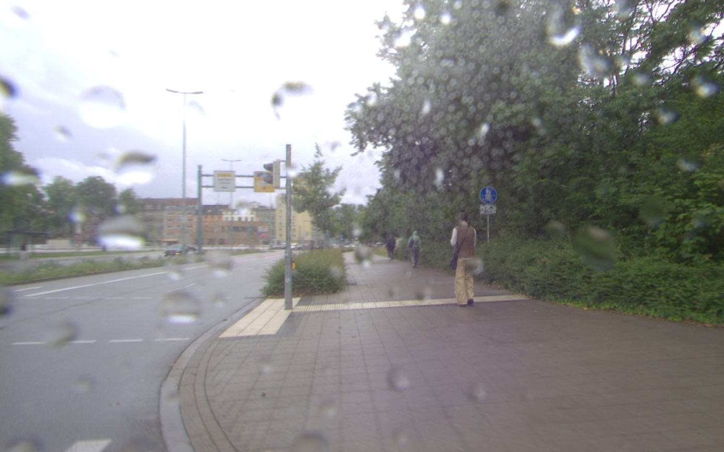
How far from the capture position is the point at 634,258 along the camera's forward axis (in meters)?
9.27

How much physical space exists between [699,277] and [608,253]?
91.2 inches

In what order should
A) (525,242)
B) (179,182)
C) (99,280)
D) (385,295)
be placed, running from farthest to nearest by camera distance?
(179,182), (99,280), (525,242), (385,295)

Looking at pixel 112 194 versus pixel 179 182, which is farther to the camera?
pixel 112 194

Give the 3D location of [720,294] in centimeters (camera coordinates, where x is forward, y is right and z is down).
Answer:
(718, 548, 101)

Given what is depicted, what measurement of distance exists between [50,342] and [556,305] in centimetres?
882

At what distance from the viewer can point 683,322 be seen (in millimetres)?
7492

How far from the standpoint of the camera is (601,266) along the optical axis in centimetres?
949

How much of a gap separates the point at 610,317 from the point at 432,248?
56.1 ft

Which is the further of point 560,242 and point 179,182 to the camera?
point 179,182

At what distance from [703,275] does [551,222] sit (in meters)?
5.88

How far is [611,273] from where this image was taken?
346 inches

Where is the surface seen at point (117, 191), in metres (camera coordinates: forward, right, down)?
(79.51, -36.22, -4.99)

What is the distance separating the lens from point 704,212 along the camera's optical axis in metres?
8.07

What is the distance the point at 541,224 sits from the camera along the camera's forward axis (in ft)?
46.5

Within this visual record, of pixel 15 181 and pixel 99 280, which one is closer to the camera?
pixel 99 280

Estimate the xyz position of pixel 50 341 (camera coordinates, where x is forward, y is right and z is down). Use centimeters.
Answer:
(812, -467, 169)

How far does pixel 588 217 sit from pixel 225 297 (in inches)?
382

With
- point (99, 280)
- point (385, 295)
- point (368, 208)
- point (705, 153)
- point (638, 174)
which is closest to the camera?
point (705, 153)

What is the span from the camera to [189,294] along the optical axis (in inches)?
580

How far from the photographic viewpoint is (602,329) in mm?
7277

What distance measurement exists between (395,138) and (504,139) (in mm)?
15942

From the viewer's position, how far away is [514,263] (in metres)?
13.1
